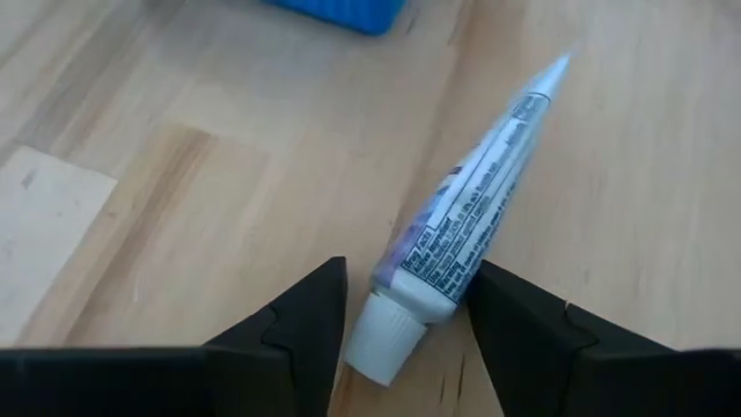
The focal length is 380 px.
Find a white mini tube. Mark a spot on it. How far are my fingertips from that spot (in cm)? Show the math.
Where the fingertips would meet: pixel (408, 277), depth ≈ 11.0 cm
White mini tube: pixel (475, 220), depth ≈ 9.3 cm
Ahead = object depth - fingertip depth = 9.3 - 11.0 = -1.7 cm
Right of the fingertips ≈ 1.5 cm
Down from the fingertips ≈ -1.7 cm
Distance = √(ahead² + right² + down²) = √((-1.7)² + 1.5² + (-1.7)²) = 2.8 cm
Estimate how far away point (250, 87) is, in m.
0.135
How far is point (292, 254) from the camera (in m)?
0.114
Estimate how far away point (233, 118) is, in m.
0.131
